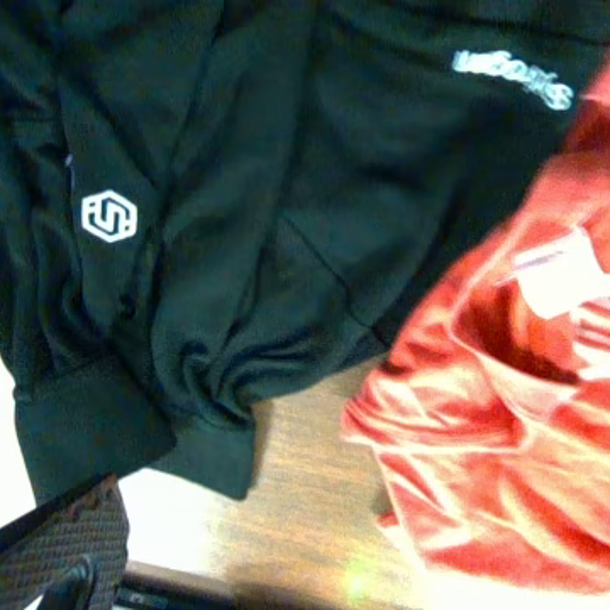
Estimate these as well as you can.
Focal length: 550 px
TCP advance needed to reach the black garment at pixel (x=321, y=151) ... 16.5 centimeters
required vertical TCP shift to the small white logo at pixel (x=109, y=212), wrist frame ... 0.3 centimeters up
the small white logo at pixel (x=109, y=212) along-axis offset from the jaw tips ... 16.4 centimeters
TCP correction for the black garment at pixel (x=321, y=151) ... 2.8 centimeters left, 2.9 centimeters up
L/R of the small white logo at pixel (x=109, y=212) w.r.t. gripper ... left
